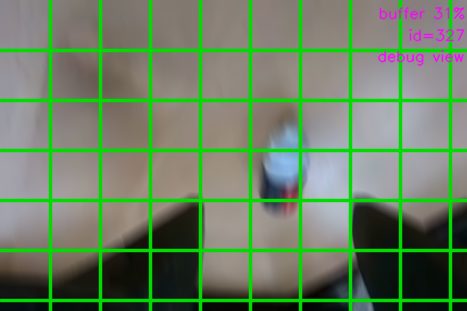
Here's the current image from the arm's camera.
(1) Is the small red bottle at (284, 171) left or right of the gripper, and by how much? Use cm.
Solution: Right by 0.6 cm
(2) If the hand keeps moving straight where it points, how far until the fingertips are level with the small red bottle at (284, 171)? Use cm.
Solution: Roughly 4.0 cm
